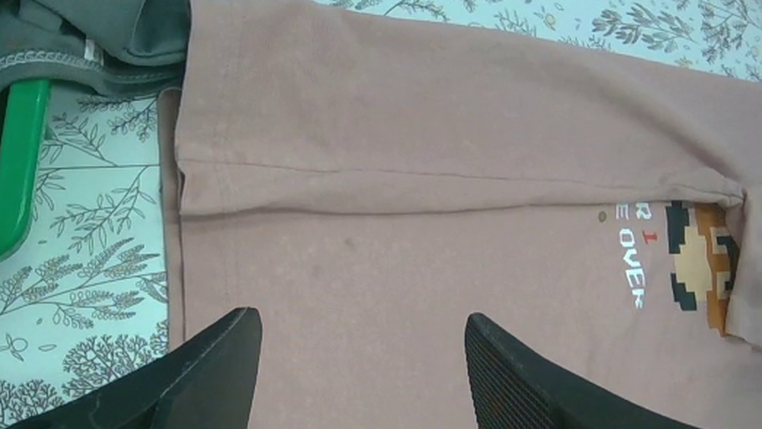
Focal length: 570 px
Question: Along the approach direction, how far is the cloth at (389, 178) past the fingertips?
Options: 13.8 inches | 9.1 inches | 6.1 inches
Answer: 6.1 inches

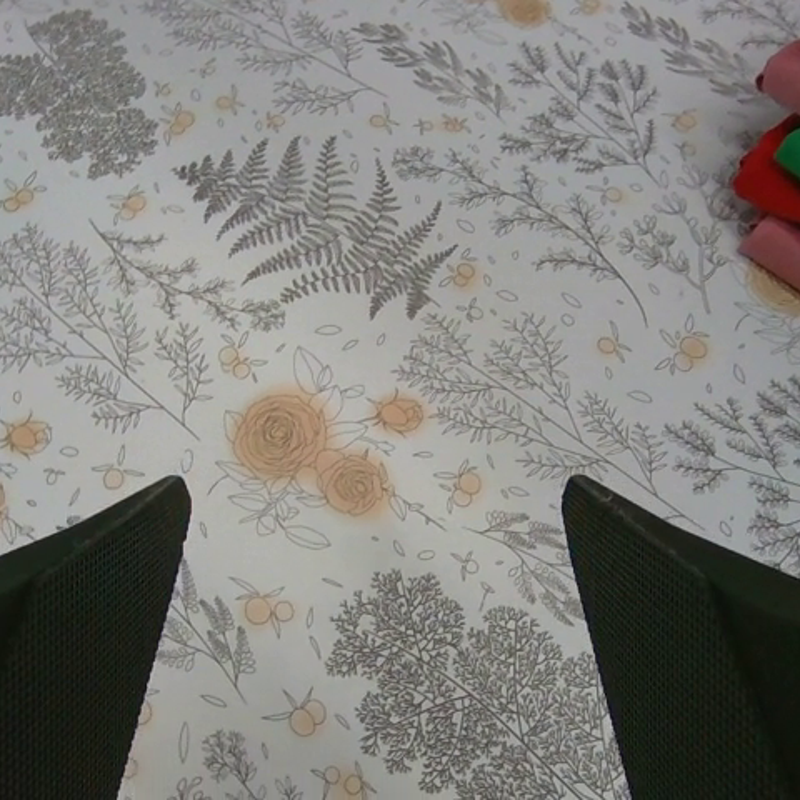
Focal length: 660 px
Question: Along the approach direction, how far is the floral table covering past the fingertips?
Options: 19.4 inches | 11.9 inches | 7.3 inches
Answer: 7.3 inches

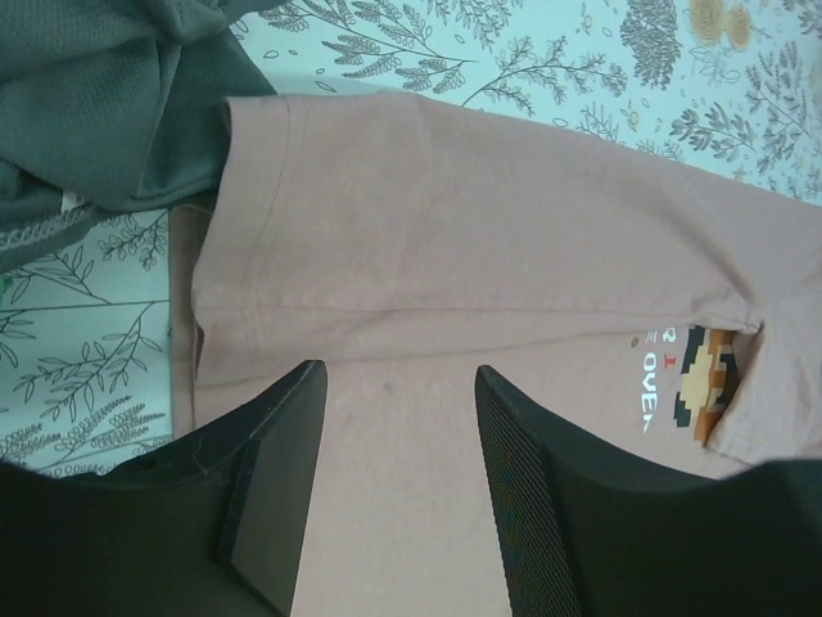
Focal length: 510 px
Question: Along the approach direction, how far is the cloth at (446, 241) past the fingertips?
Options: 1.3 inches | 2.2 inches | 3.9 inches
Answer: 3.9 inches

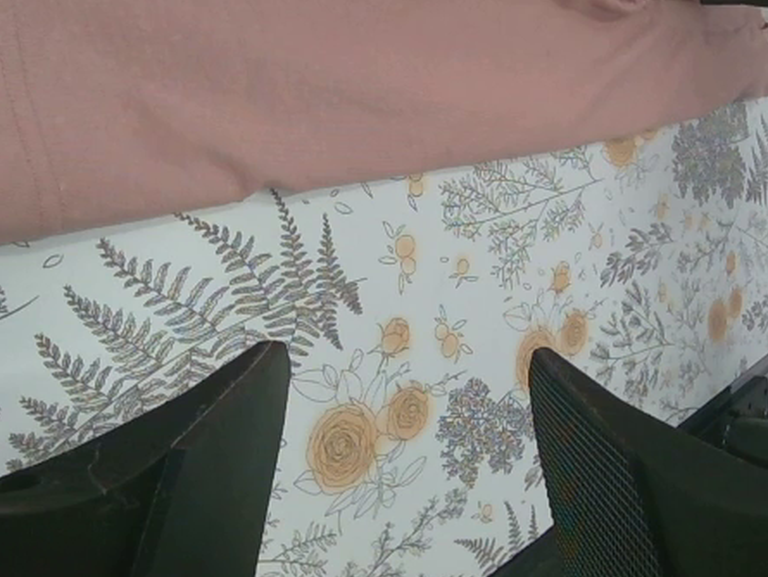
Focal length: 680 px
Question: Along the approach direction, how far is the pink cloth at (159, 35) past the fingertips?
Options: 5.4 inches | 0.7 inches | 2.7 inches | 1.4 inches
Answer: 5.4 inches

